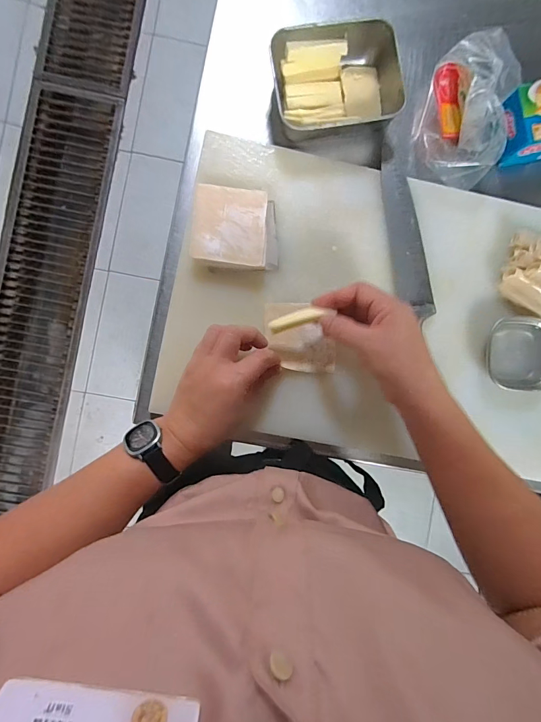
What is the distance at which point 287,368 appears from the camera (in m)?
0.404

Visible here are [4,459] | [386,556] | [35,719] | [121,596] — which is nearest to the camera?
[35,719]

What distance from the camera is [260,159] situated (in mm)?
414

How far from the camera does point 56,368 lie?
1.483 meters

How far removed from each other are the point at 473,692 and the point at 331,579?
0.232 feet

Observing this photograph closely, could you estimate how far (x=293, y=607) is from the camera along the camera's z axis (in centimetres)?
18.8

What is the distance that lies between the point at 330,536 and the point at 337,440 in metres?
0.199

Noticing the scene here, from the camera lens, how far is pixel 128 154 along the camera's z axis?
1.305 m

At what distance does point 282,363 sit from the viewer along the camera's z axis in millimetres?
406

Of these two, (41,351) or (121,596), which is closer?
(121,596)

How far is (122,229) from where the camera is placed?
131.2cm

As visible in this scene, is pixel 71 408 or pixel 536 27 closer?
pixel 536 27

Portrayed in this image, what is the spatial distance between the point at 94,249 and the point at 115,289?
0.489 feet

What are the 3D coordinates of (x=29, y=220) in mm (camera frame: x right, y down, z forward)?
(-845, -493, 1332)

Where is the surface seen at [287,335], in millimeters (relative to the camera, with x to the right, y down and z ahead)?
(19, -27, 406)

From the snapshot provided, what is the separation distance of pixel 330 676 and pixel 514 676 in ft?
0.235

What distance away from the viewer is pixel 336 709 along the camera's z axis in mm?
152

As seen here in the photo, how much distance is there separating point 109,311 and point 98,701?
128.8cm

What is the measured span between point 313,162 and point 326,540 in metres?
0.379

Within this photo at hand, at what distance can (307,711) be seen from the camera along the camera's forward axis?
152mm

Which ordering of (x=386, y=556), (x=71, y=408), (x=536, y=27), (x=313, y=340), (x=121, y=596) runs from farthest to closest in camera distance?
(x=71, y=408), (x=536, y=27), (x=313, y=340), (x=386, y=556), (x=121, y=596)

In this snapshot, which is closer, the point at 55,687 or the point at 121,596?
the point at 55,687

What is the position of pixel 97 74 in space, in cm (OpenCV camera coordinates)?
(-64.8, -107.7, 142.9)
